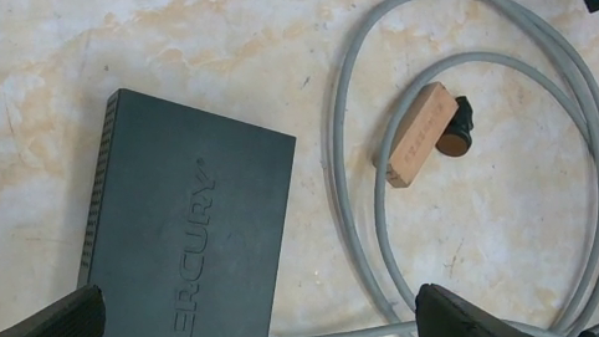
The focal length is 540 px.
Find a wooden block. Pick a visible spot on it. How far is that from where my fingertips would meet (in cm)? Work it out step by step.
Where the fingertips would meet: pixel (261, 298), depth ≈ 14.9 cm
Wooden block: pixel (433, 110), depth ≈ 36.3 cm
Forward = object depth - fingertip depth = 36.3 - 14.9 = 21.4 cm
Right of the fingertips ≈ 11.6 cm
Down from the fingertips ≈ -10.0 cm
Total distance = √(forward² + right² + down²) = √(21.4² + 11.6² + (-10.0)²) = 26.3 cm
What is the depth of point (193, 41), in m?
0.297
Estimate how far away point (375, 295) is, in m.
0.353
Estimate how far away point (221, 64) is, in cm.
30.5
